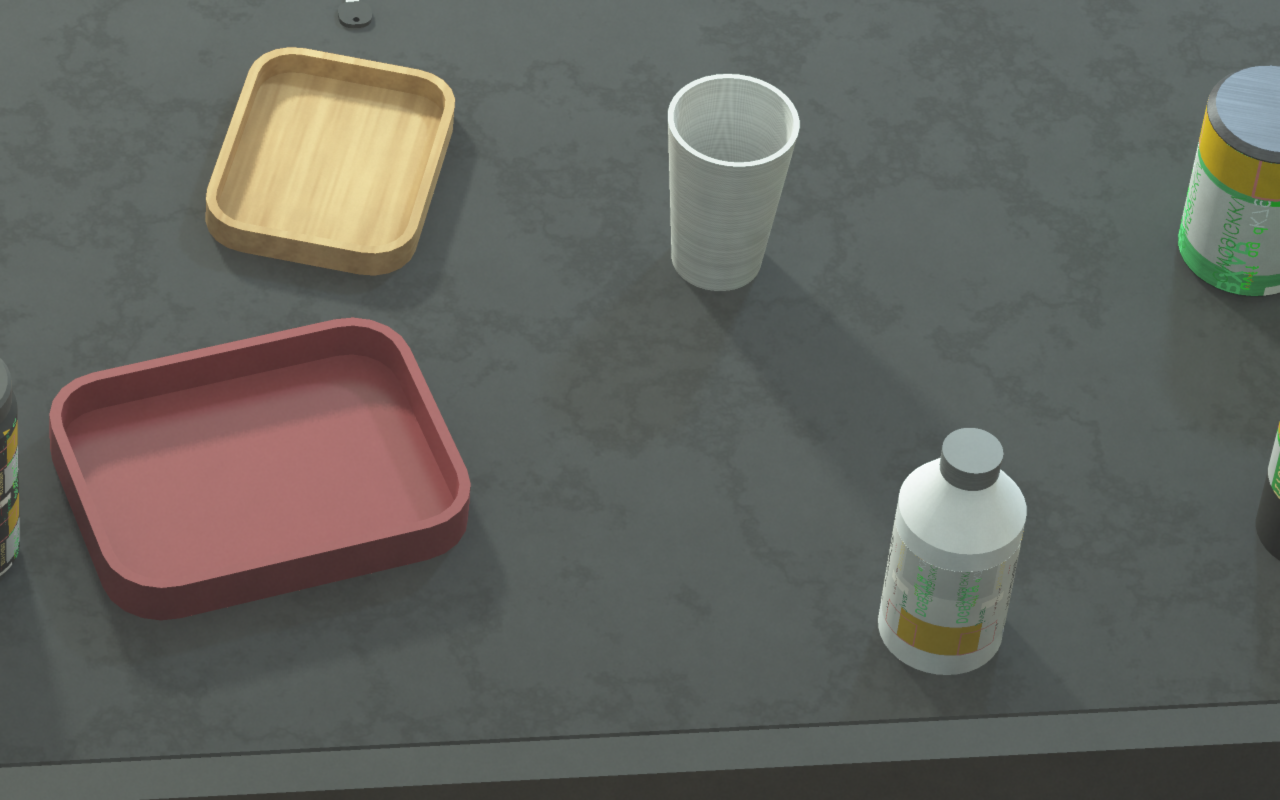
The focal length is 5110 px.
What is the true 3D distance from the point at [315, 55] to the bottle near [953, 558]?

0.5 m

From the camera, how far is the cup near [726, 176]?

2.7 m

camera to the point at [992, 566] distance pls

2.5 m

